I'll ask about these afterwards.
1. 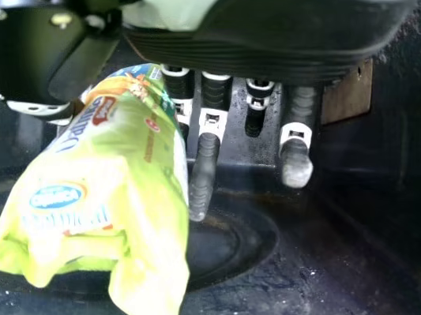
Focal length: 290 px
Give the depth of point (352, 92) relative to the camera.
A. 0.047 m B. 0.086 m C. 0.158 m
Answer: C. 0.158 m
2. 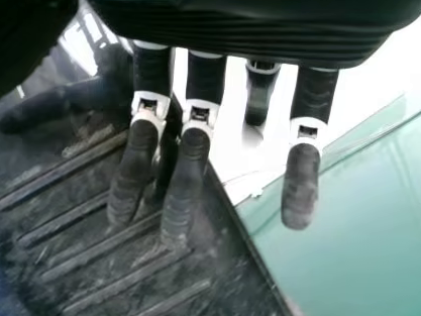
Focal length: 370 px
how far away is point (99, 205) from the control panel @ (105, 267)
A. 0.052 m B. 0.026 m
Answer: B. 0.026 m
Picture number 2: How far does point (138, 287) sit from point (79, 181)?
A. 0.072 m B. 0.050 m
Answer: B. 0.050 m
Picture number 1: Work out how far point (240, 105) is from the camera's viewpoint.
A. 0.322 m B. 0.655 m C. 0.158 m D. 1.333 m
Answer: A. 0.322 m
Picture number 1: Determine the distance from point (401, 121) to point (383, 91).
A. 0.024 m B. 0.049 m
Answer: A. 0.024 m
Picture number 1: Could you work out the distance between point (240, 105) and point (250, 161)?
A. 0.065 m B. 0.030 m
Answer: A. 0.065 m
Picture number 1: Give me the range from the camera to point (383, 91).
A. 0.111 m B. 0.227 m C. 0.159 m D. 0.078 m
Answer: A. 0.111 m
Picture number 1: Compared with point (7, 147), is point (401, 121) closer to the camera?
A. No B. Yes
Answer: B. Yes
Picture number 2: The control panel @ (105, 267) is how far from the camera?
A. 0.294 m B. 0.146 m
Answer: B. 0.146 m
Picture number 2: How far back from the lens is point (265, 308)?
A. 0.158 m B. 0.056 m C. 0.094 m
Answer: A. 0.158 m
